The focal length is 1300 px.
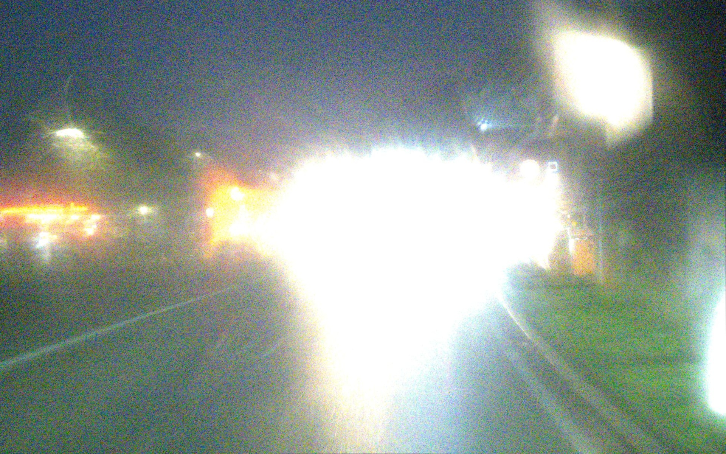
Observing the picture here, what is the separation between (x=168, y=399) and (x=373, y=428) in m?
1.96

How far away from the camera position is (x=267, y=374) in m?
11.5

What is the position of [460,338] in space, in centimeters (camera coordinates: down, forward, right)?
(132, 1478, 114)

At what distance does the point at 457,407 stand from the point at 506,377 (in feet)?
6.51

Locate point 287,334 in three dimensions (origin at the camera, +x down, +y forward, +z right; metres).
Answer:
(1.29, 14.99, -0.84)

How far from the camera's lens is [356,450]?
8137 millimetres

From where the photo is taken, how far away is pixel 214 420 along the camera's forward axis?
8.93m

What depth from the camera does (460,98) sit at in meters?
42.4

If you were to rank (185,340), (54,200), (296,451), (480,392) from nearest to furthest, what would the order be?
(296,451)
(480,392)
(185,340)
(54,200)

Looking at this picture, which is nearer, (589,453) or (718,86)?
(589,453)

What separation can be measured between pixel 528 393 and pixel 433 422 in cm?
174

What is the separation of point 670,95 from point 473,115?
70.9 ft

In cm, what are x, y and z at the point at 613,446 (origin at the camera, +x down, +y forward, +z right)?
(142, 828, 162)

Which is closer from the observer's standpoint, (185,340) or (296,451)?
(296,451)

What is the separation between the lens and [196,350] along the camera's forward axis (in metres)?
13.2

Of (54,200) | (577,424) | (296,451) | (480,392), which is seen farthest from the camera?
(54,200)

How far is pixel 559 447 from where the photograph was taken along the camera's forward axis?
8.43 meters

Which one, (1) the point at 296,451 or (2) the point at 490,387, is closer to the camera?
(1) the point at 296,451

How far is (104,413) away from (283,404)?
1.42 m

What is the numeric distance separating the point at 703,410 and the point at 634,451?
67 cm

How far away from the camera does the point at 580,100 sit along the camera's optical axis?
21.0 meters

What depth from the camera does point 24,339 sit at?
1380 centimetres

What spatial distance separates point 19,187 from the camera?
2761 cm
